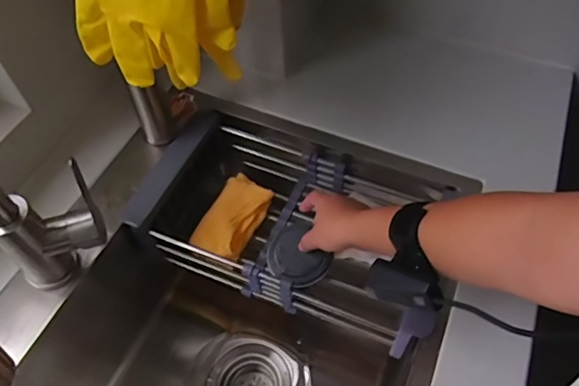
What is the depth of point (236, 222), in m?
0.638
